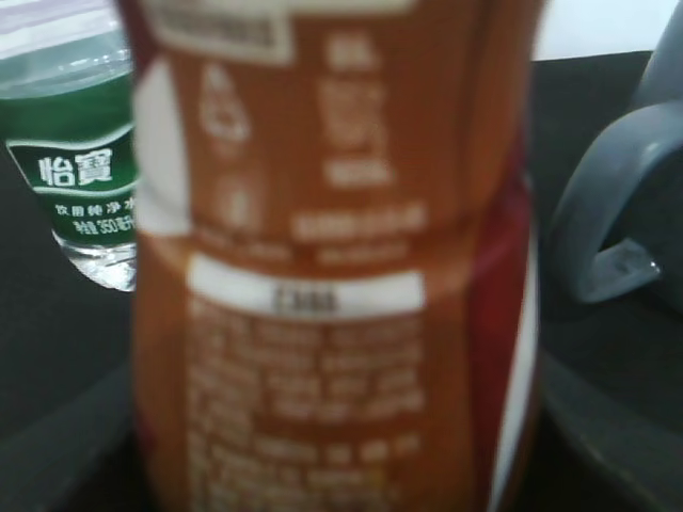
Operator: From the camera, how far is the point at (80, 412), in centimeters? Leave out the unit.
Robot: 7.2
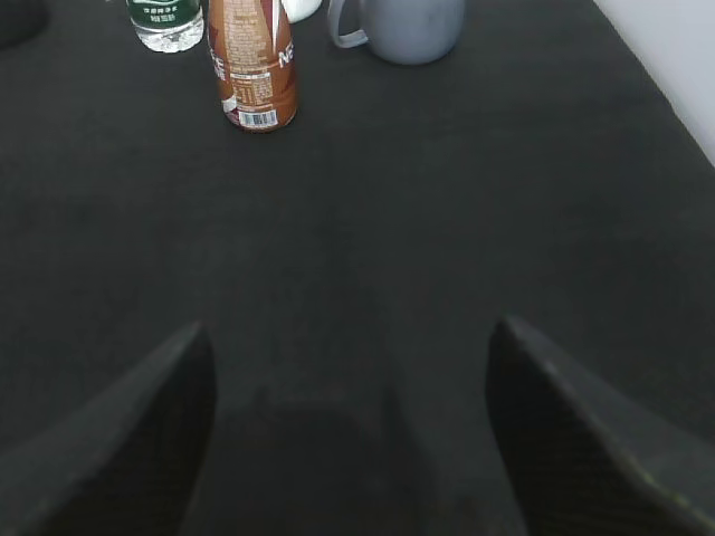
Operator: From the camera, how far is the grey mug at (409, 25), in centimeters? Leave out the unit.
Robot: 39.9
